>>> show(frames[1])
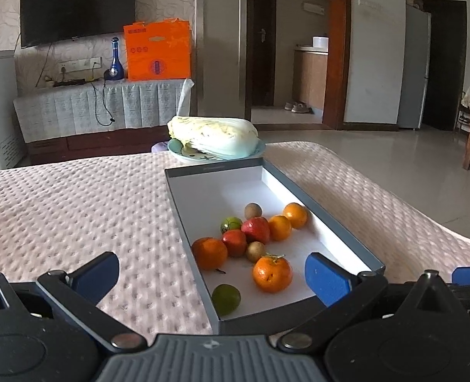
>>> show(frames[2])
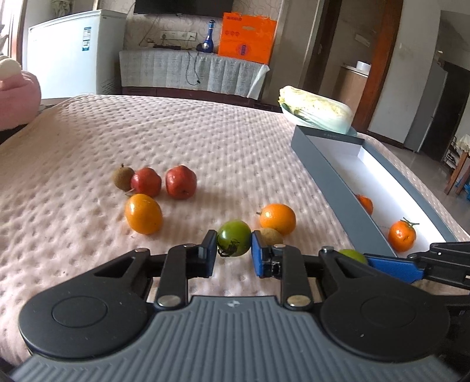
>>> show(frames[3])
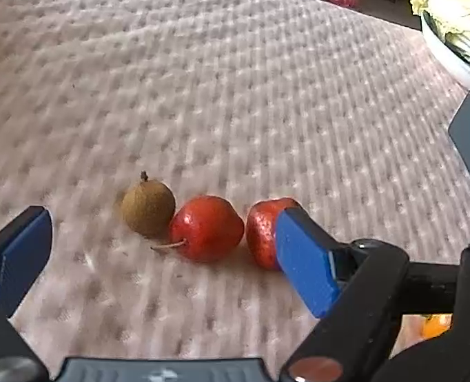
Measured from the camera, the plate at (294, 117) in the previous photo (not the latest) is 456 millimeters away.
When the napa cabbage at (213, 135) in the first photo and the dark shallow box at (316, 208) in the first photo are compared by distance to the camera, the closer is the dark shallow box.
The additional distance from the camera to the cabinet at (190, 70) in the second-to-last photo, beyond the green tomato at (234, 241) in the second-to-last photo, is 1409 millimeters.
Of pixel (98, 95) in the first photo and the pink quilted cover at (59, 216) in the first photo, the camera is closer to the pink quilted cover at (59, 216) in the first photo.
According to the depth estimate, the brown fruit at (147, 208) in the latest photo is 233 millimeters from the camera.
